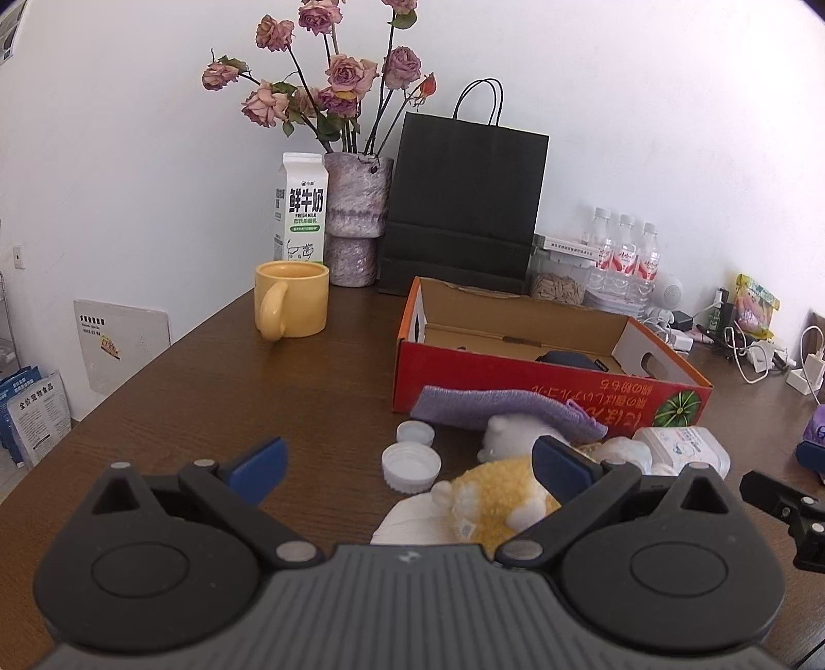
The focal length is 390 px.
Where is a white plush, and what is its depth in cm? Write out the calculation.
Position in the image: (511, 434)
Endpoints: (481, 440), (554, 428)
Apparent size = sqrt((554 - 481)^2 + (440 - 428)^2) = 74 px
True size: about 5.3 cm
Distance = focal length * true size / apparent size = 390 * 5.3 / 74 = 27.9 cm
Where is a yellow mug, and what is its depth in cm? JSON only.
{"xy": [292, 299], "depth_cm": 43.2}
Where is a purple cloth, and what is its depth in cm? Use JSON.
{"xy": [494, 407], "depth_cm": 25.9}
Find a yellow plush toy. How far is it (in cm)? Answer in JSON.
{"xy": [499, 489], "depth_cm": 18.2}
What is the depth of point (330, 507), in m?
0.229
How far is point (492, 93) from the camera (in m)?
0.622
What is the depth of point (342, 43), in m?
0.598
